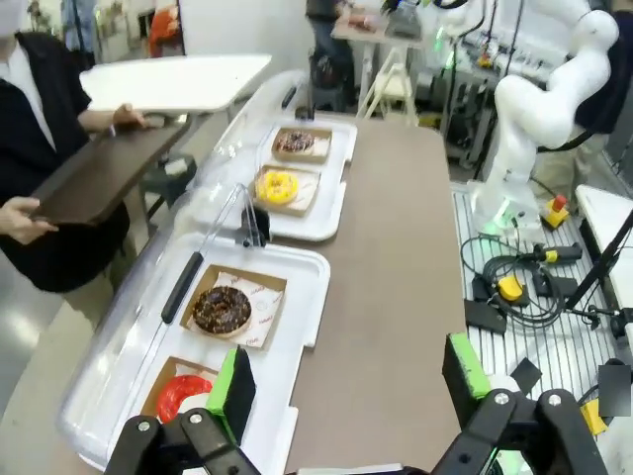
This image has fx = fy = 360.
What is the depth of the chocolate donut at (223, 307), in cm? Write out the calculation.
Real size ≈ 8.9 cm
Opposite edges: (195, 301), (248, 319)
Size in pixels = sqrt((248 - 195)^2 + (319 - 301)^2) = 56 px
Depth = focal length * real size / size in pixels = 360 * 8.9 / 56 = 57.2 cm
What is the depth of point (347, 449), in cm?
43.0
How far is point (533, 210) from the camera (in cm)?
90.0
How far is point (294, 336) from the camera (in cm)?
54.0
